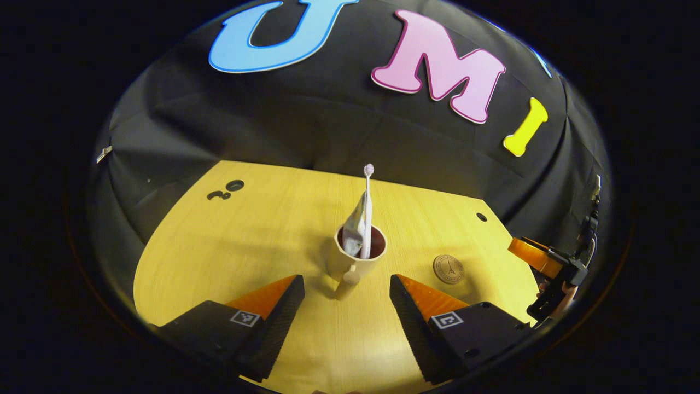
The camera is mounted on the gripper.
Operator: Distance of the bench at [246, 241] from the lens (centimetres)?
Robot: Estimated at 29.0 cm.
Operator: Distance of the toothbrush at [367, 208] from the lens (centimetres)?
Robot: Estimated at 21.4 cm.
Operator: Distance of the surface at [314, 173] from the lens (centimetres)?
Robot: Estimated at 53.3 cm.
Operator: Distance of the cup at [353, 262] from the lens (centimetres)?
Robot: Estimated at 20.9 cm.
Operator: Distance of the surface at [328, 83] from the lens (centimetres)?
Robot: Estimated at 29.6 cm.
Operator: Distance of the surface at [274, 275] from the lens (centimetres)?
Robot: Estimated at 25.2 cm.
